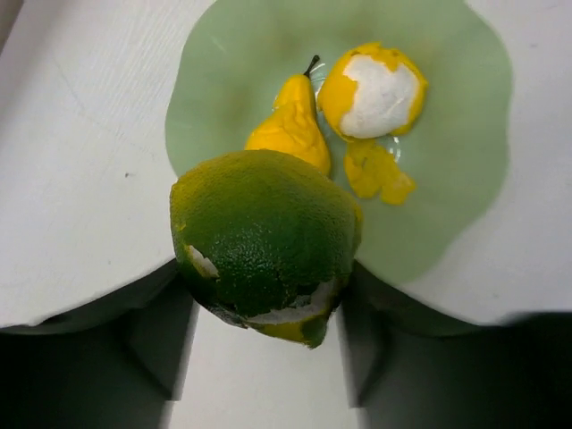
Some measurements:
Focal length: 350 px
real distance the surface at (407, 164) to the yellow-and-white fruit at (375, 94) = 6.7 centimeters
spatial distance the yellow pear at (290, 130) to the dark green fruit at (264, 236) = 15.3 centimeters
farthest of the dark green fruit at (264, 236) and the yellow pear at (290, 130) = the yellow pear
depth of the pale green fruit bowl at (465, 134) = 22.8 centimeters
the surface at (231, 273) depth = 9.5 centimeters
